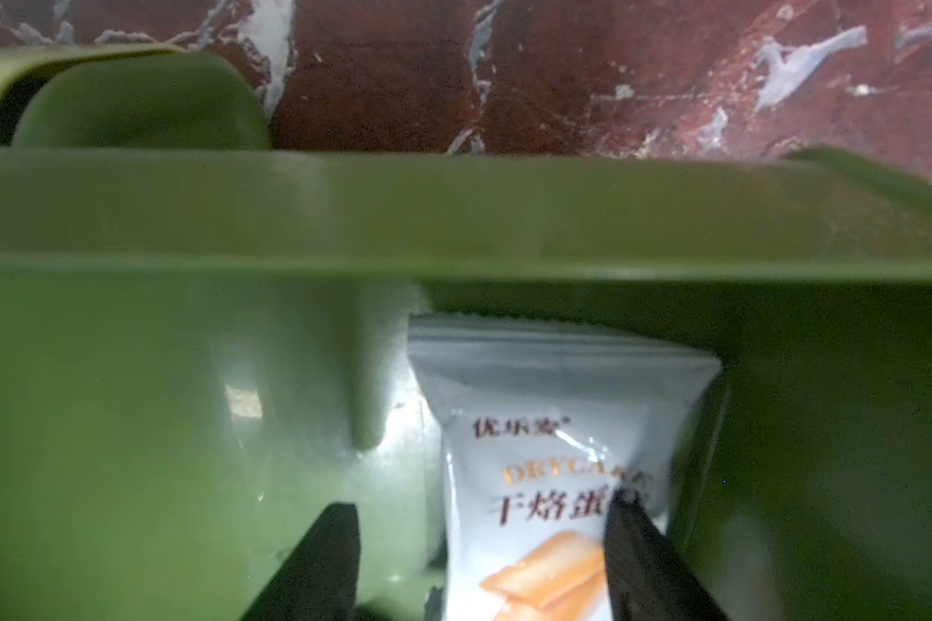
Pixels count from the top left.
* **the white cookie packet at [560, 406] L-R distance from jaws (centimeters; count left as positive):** -1.4
